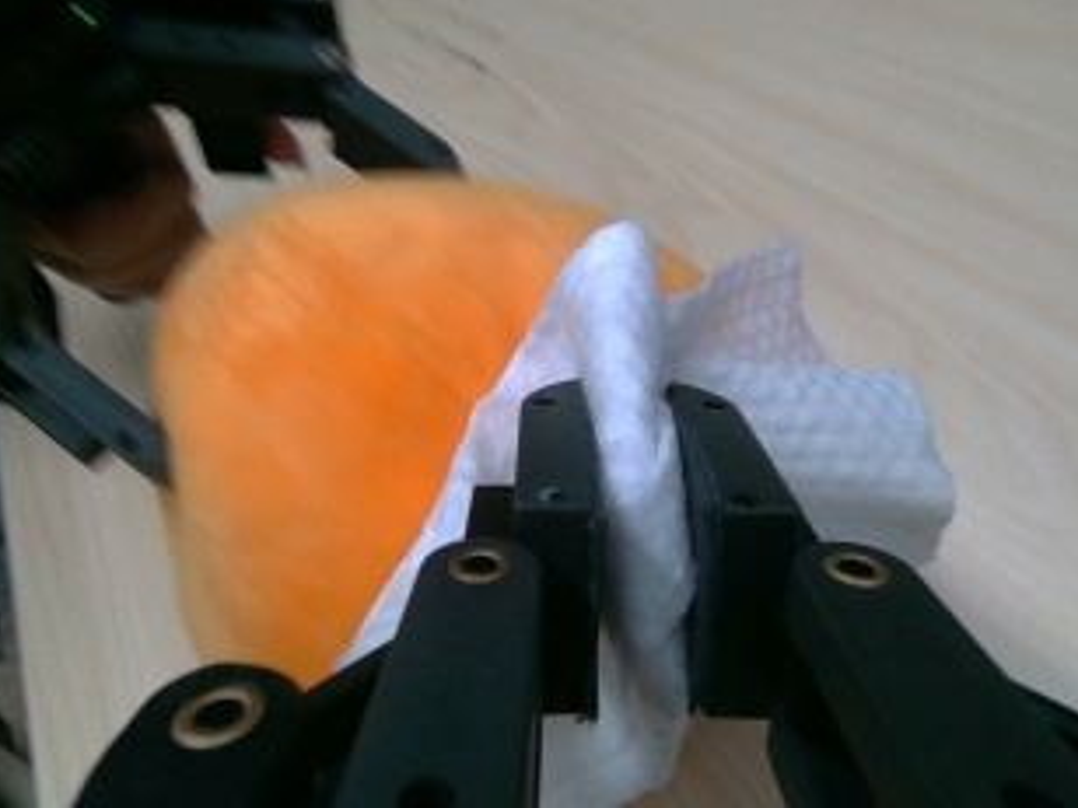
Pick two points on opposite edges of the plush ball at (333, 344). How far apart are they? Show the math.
Actual size ≈ 8.6 cm
Endpoints: (181, 593), (435, 179)
Apparent size = √((435 - 181)² + (593 - 179)²) = 486 px
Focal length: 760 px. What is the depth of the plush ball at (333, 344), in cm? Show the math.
Depth = focal length × actual size / apparent size = 760 × 8.6 / 486 = 13.4 cm
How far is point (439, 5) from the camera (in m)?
0.462
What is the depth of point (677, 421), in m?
0.093
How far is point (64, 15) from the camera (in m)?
0.168
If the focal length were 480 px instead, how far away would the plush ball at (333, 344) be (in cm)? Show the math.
Depth = focal length × actual size / apparent size = 480 × 8.6 / 486 = 8.5 cm
